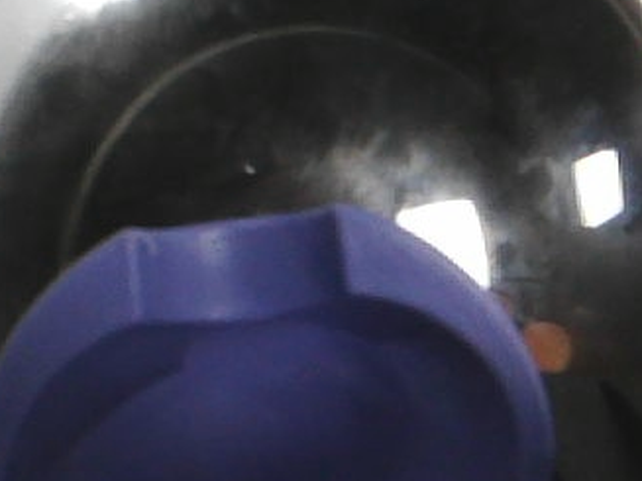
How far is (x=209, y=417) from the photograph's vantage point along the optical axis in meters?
0.087

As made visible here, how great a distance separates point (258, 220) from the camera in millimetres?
87

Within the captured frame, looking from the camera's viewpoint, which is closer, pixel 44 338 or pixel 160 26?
pixel 44 338

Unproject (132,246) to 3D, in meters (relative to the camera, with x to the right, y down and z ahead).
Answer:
(-0.017, 0.001, 0.085)

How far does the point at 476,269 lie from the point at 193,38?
94 mm

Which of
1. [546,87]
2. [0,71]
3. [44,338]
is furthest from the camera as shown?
[0,71]

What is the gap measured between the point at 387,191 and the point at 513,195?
0.104ft

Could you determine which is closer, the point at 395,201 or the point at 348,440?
the point at 348,440

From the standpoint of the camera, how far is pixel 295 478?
0.091 metres

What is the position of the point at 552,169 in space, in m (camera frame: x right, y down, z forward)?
(0.057, -0.017, 0.241)

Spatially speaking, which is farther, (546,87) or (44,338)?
(546,87)

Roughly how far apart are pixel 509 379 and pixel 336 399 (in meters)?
0.016

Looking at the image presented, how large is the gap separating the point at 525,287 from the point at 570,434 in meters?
0.149

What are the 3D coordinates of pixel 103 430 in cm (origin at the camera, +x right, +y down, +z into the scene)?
(-2.0, 1.7, 8.6)

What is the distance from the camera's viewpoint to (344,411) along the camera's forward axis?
0.294ft

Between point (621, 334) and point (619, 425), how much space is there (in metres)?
0.135

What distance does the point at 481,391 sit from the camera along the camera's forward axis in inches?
3.47

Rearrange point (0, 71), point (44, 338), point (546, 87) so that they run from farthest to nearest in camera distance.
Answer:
point (0, 71) > point (546, 87) > point (44, 338)

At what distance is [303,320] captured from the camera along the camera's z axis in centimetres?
8.5

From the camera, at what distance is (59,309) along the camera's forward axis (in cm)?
8.3

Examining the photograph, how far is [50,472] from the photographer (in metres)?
0.086

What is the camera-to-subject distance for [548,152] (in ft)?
0.789

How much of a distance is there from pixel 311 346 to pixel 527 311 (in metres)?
0.167
